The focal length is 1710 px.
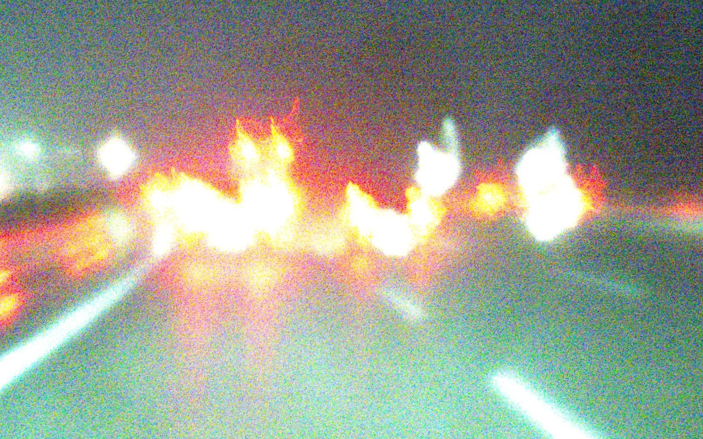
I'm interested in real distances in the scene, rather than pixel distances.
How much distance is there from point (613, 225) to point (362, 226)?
34.4 metres

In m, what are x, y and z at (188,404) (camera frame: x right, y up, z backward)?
(-1.13, -1.27, -11.79)

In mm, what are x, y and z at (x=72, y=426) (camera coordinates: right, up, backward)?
(-1744, -1285, -10651)

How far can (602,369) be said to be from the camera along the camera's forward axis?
14.0m

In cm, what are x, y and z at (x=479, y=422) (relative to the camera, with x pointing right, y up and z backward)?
(79, -125, -1063)

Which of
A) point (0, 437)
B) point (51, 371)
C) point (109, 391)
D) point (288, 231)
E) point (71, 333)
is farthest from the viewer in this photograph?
point (288, 231)

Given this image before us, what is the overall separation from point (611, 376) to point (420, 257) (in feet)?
76.3

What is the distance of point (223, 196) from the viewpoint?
3287 centimetres

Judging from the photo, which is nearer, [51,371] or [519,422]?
[519,422]

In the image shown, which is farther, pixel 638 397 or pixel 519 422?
pixel 638 397

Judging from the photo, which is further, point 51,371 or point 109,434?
point 51,371

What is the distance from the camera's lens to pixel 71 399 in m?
11.9

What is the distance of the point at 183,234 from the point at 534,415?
21856mm

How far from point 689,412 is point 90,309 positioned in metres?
9.85

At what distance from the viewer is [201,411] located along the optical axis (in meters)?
11.1

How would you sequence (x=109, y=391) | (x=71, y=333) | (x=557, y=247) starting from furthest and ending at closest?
(x=557, y=247), (x=71, y=333), (x=109, y=391)

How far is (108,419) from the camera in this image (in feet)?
36.0

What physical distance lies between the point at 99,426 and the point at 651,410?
3711mm

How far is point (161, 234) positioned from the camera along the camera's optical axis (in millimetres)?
32706

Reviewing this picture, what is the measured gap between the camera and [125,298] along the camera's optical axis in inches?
904

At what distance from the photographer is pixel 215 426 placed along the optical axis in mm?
10665

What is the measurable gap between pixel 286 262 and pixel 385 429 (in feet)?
73.6

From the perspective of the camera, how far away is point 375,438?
9927mm
